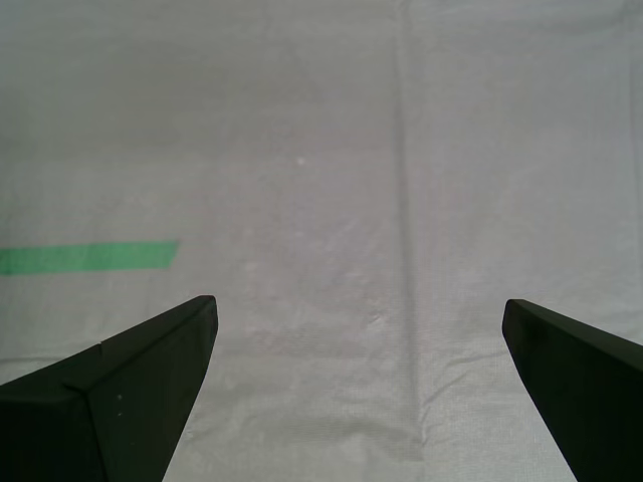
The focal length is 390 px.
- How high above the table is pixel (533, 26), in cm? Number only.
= 0.0
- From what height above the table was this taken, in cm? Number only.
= 27.3
